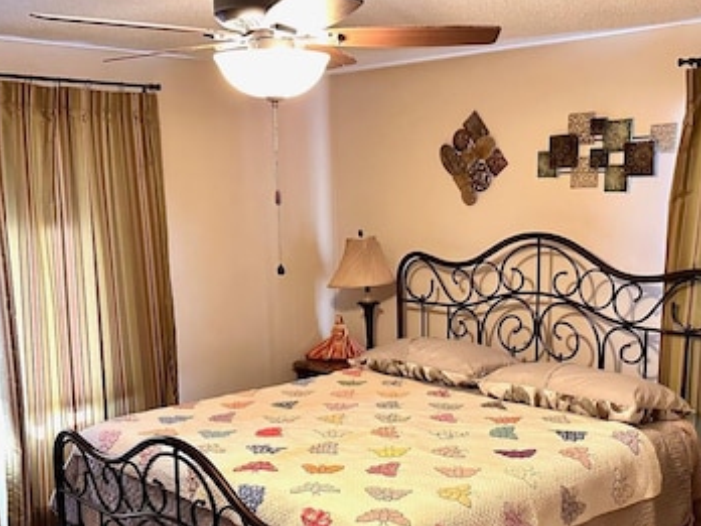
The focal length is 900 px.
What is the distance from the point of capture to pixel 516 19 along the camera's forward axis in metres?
3.89

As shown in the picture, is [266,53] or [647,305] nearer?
[266,53]

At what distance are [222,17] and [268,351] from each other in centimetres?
318

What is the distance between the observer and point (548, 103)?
4464 mm

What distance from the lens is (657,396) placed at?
366 centimetres

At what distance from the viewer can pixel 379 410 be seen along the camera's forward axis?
393 cm

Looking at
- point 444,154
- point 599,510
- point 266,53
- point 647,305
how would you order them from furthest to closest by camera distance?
point 444,154 → point 647,305 → point 599,510 → point 266,53

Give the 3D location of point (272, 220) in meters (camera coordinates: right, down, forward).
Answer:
(-0.46, -0.25, 5.46)

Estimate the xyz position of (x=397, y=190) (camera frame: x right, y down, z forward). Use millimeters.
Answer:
(274, -409, 5226)

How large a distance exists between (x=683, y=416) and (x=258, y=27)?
242 cm

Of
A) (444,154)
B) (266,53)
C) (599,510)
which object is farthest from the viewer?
(444,154)

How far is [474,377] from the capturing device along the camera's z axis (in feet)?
14.1

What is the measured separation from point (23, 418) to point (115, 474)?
1152mm

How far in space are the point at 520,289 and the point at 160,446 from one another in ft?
6.91

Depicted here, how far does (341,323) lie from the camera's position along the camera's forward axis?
5439mm

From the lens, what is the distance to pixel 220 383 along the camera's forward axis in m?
5.30

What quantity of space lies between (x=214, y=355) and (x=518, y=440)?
235 centimetres

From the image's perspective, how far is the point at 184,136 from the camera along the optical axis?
16.6 feet

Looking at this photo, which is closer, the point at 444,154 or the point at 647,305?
the point at 647,305

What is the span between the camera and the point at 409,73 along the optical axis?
201 inches

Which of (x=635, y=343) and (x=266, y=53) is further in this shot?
(x=635, y=343)

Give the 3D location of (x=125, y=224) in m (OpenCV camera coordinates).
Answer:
(-1.15, -0.19, 4.72)

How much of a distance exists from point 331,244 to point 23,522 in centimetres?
240
